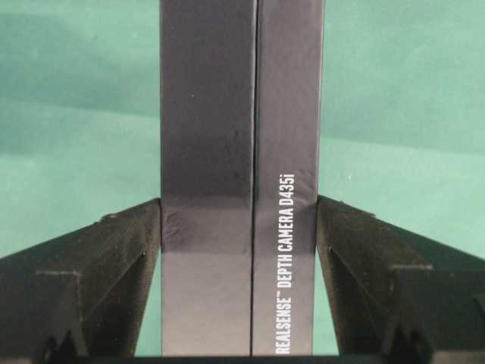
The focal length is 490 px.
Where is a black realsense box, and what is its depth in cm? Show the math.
Pixel: (241, 60)
Edges: (162, 178), (317, 178)
Size in the image = 317 − 162 = 155 px
Actual size ≈ 4.9 cm
Distance = focal length × actual size ÷ size in the image = 490 × 4.9 ÷ 155 = 15.5 cm
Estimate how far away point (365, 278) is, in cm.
11.3
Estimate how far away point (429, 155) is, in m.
0.279
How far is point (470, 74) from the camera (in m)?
0.267
